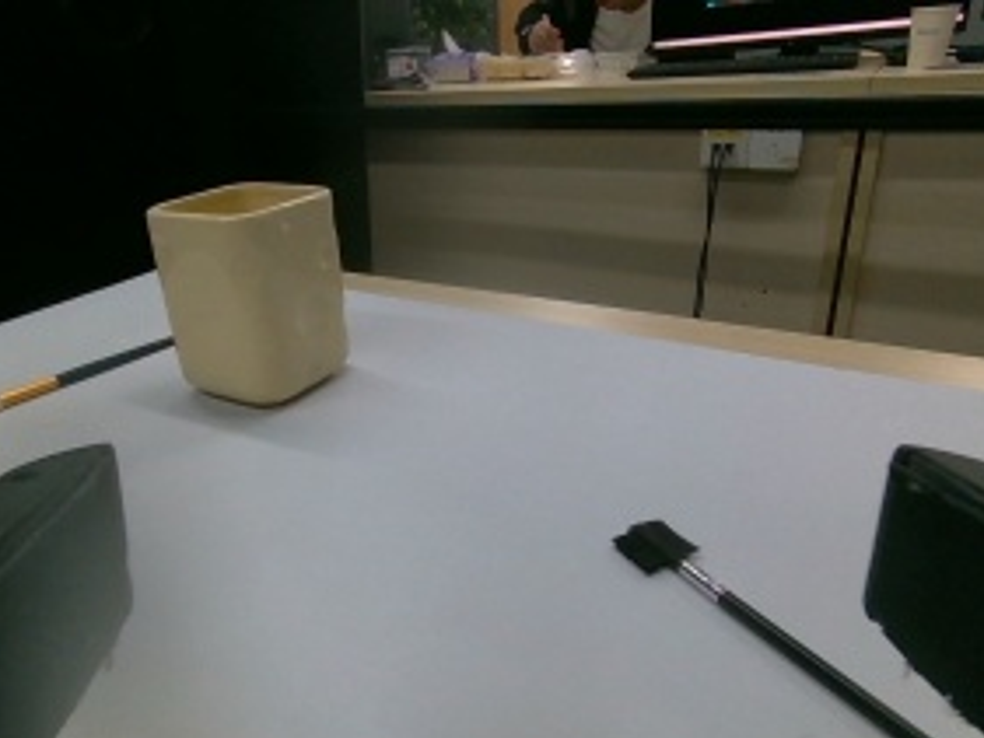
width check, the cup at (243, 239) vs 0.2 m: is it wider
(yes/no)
No
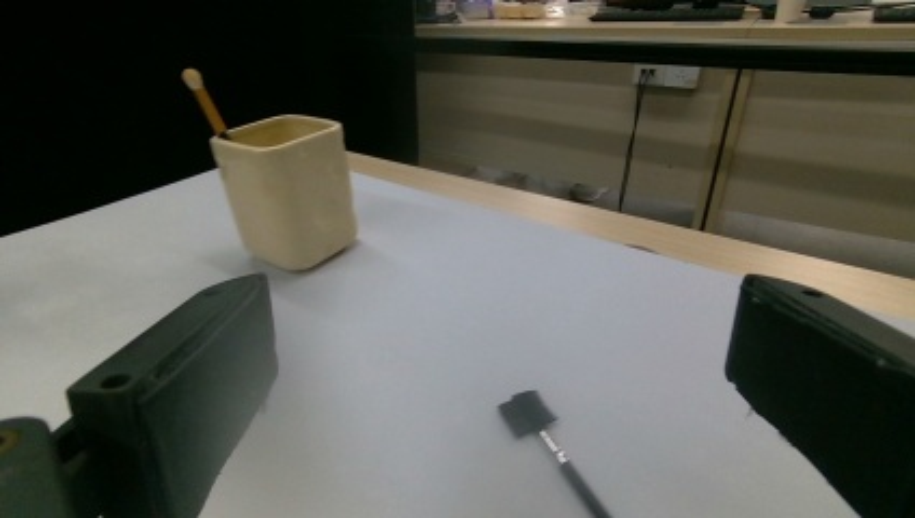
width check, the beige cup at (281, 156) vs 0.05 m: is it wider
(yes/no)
Yes
